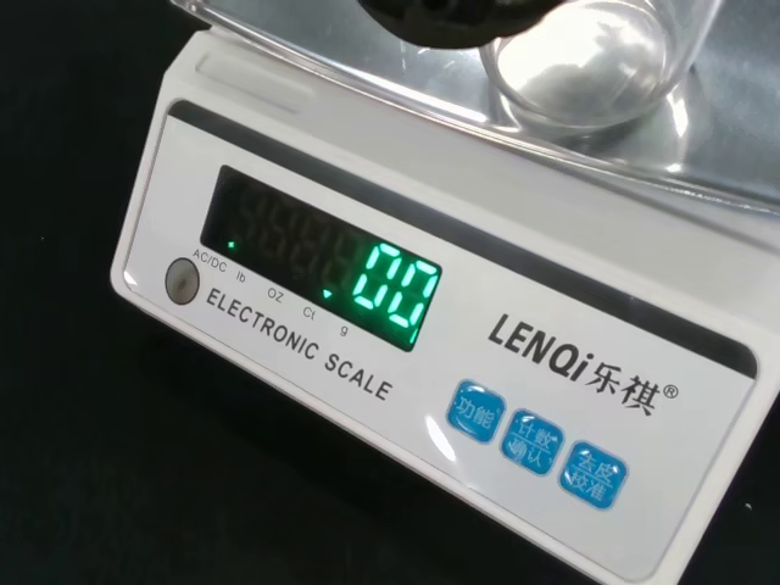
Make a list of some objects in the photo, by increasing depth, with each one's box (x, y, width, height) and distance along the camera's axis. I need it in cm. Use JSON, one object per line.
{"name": "white electronic scale", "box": [111, 29, 669, 556], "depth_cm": 18.0}
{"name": "clear plastic cup", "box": [480, 0, 242, 132], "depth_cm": 19.2}

